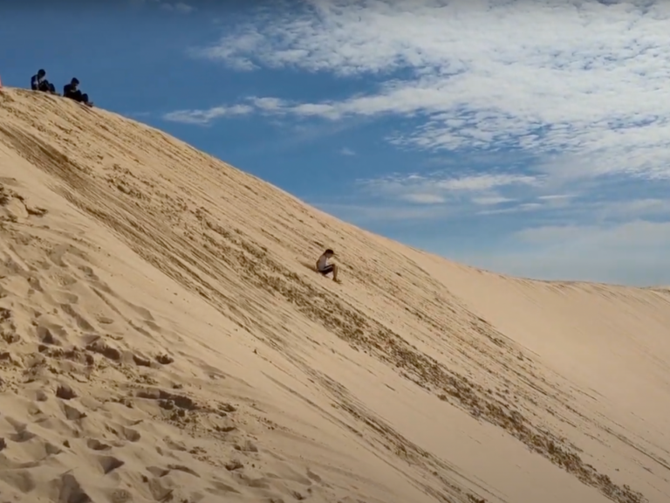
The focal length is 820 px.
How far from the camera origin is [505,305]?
19.5 meters

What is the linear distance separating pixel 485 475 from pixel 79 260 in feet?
14.3

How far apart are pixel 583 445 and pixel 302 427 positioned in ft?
19.7

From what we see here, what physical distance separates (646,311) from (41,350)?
22545mm

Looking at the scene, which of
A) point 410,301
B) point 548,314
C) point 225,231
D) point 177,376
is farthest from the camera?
point 548,314

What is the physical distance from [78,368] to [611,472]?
23.4 feet

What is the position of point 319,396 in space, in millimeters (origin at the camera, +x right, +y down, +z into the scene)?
(-145, 1368, 7698)

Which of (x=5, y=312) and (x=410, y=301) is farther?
(x=410, y=301)

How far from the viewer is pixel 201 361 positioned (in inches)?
271

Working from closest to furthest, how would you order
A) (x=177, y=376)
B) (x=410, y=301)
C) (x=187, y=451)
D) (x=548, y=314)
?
(x=187, y=451) < (x=177, y=376) < (x=410, y=301) < (x=548, y=314)

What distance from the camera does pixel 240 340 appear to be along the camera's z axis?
27.0ft

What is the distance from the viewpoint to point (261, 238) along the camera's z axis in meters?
13.2

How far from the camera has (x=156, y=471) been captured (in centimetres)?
515

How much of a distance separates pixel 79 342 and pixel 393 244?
13813 millimetres

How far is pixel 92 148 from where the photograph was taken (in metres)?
12.5

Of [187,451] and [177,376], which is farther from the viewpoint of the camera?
[177,376]

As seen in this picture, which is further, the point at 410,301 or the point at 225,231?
the point at 410,301

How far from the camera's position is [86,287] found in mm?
7392

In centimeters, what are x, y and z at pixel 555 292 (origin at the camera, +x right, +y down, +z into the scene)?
(639, 120, 2392)

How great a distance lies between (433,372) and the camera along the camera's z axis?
10.8m

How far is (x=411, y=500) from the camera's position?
600cm

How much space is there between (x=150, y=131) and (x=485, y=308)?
313 inches

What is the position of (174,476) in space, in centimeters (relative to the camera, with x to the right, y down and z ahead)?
(-101, 141, 511)
